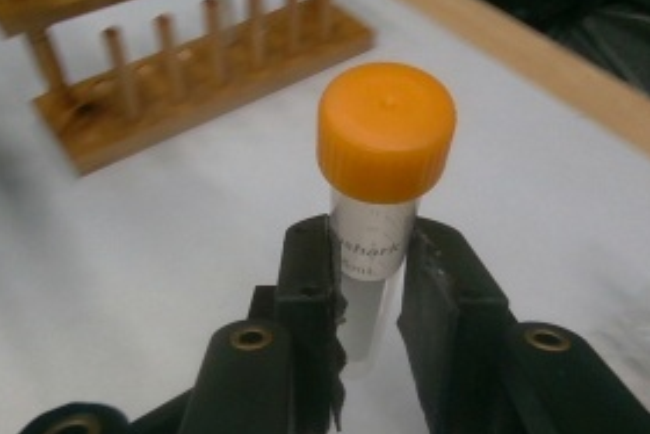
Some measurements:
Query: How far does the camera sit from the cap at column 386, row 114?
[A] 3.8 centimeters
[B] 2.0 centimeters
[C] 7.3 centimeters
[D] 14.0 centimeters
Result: C
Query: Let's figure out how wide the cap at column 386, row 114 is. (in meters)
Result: 0.019 meters
